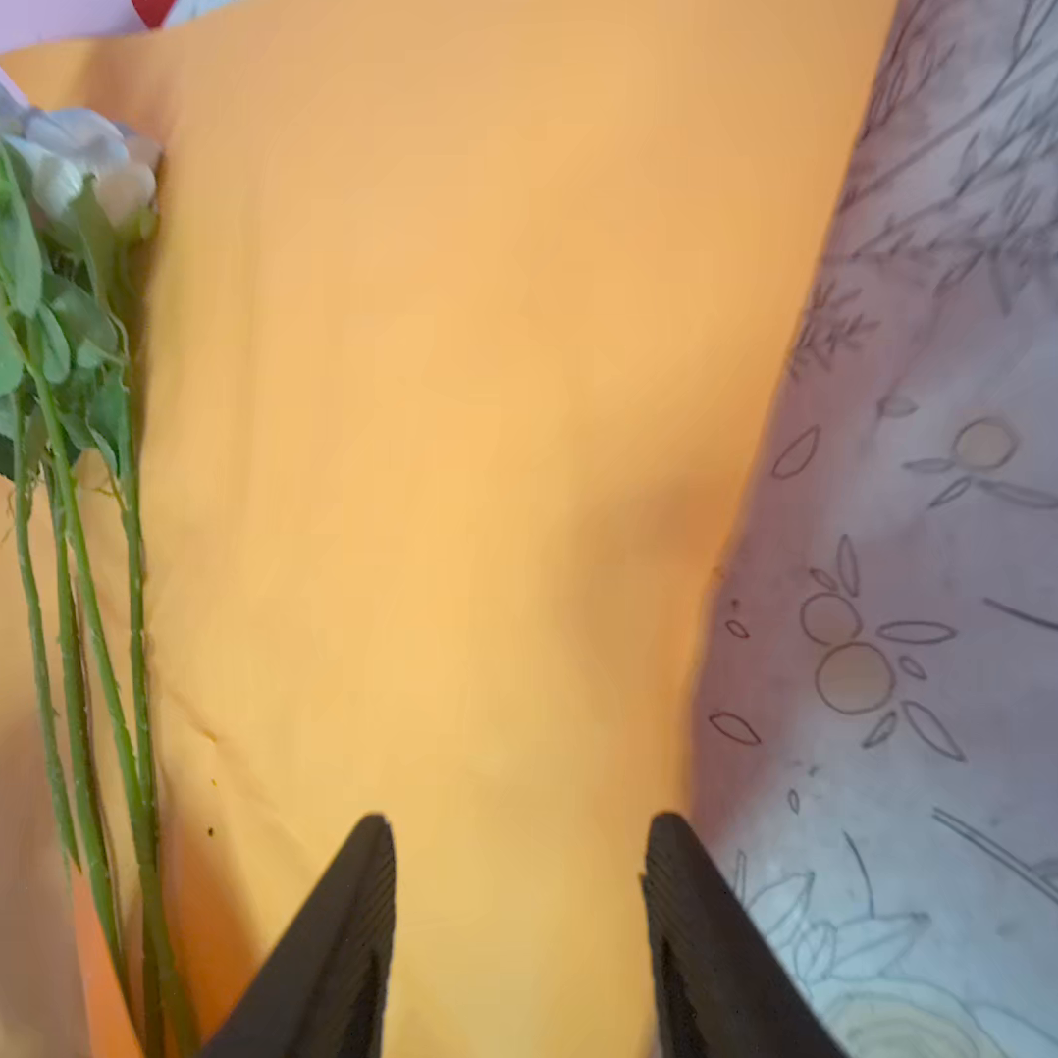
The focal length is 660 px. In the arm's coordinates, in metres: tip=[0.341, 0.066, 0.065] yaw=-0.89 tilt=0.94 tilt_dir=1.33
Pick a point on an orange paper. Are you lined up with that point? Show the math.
Orange paper: pixel (507, 144)
Where the gripper would land if lowered vertically: (676, 794)
Offset right in the picture ≈ -0.037 m
Offset up in the picture ≈ 0.156 m
Picture right, in the arm's axes = (cos(yaw), sin(yaw)) = (cos(-0.89), sin(-0.89)) = (0.629, -0.777)
Picture up, in the arm's axes = (-sin(yaw), cos(yaw)) = (0.777, 0.629)
Move = offset right * picture right + offset up * picture up = -0.037 * (0.629, -0.777) + 0.156 * (0.777, 0.629) = (0.098, 0.127) m
Goal = tip + move = (0.341, 0.066) + (0.098, 0.127) = (0.439, 0.193) m
Distance to move = sqrt(0.098^2 + 0.127^2) = 0.160 m
Lined up (within 0.02 m)? 0.160 >= 0.02, so no
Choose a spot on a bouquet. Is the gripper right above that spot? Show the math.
Bouquet: pixel (24, 193)
Where the gripper would land if lowered vertically: (676, 794)
Offset right in the picture ≈ -0.286 m
Offset up in the picture ≈ 0.222 m
Picture right, in the arm's axes = (cos(yaw), sin(yaw)) = (cos(-0.89), sin(-0.89)) = (0.629, -0.777)
Picture up, in the arm's axes = (-sin(yaw), cos(yaw)) = (0.777, 0.629)
Move = offset right * picture right + offset up * picture up = -0.286 * (0.629, -0.777) + 0.222 * (0.777, 0.629) = (-0.007, 0.362) m
Goal = tip + move = (0.341, 0.066) + (-0.007, 0.362) = (0.334, 0.428) m
Distance to move = sqrt((-0.007)^2 + 0.362^2) = 0.362 m
Lined up (within 0.02 m)? 0.362 >= 0.02, so no
